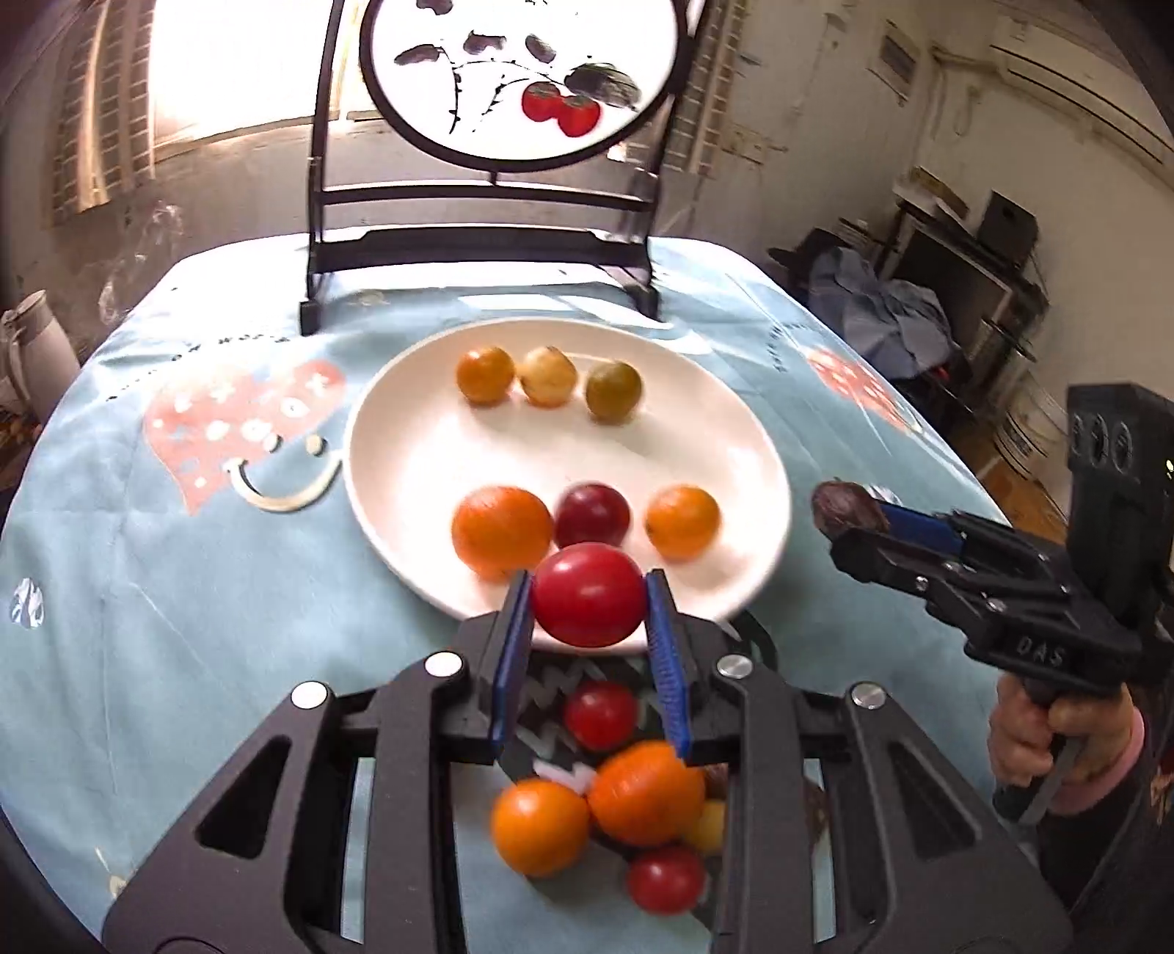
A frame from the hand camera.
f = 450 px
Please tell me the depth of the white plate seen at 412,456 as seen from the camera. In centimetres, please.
approx. 24.6 centimetres

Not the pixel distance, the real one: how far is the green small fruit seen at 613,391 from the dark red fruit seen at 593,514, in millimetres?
approx. 109 millimetres

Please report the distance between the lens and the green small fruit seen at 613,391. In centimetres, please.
approx. 28.6 centimetres

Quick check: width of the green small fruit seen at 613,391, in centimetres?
approx. 3.9 centimetres

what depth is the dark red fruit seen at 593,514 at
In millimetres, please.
approx. 204 millimetres

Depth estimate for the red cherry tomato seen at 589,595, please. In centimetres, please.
approx. 10.6 centimetres

